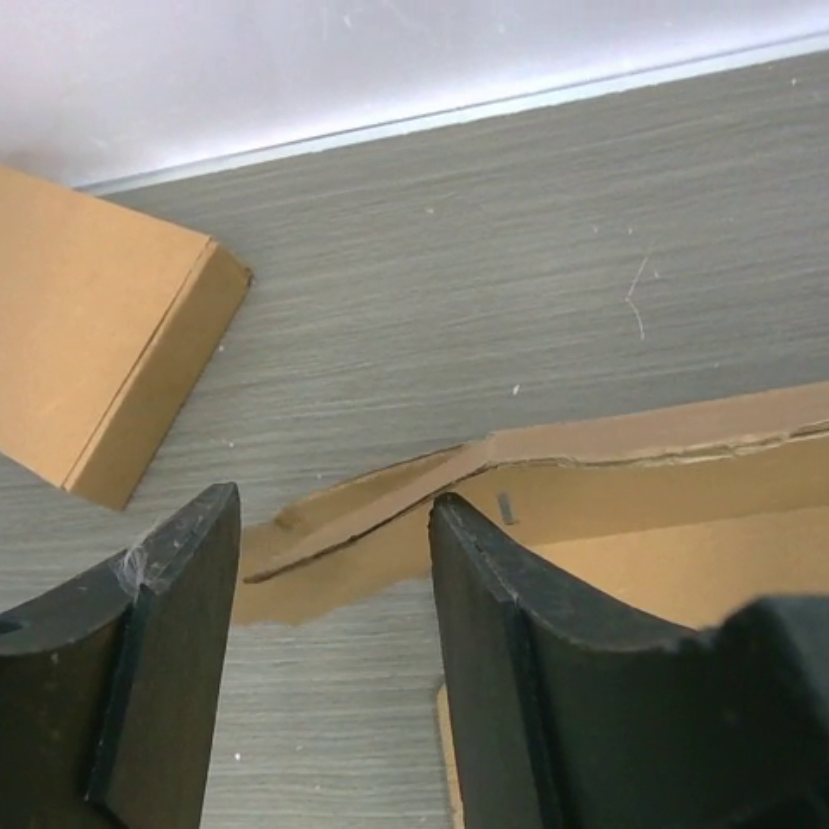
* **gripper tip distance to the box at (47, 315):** 361 millimetres.
